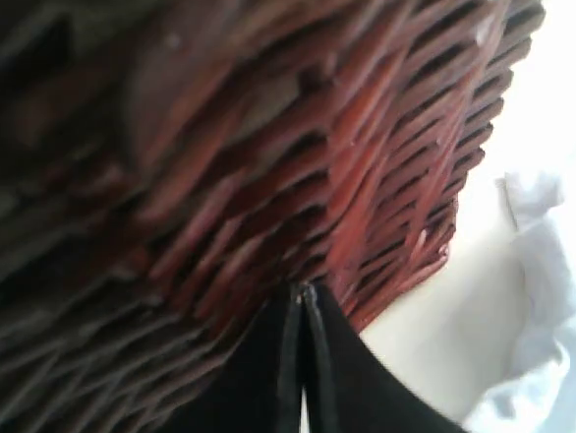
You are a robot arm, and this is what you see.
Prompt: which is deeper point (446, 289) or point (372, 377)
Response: Between point (372, 377) and point (446, 289), the one that lies farther from the camera is point (446, 289).

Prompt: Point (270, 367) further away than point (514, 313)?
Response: no

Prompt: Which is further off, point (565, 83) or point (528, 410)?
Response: Of point (565, 83) and point (528, 410), the more distant from the viewpoint is point (565, 83).

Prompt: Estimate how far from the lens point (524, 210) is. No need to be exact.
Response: Along the camera's viewing axis, point (524, 210) is 9in out.

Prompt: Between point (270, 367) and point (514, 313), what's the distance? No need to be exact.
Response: Measured in 3D, the distance from point (270, 367) to point (514, 313) is 7in.

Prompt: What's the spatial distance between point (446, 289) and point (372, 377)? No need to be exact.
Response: The direct distance between point (446, 289) and point (372, 377) works out to 7in.

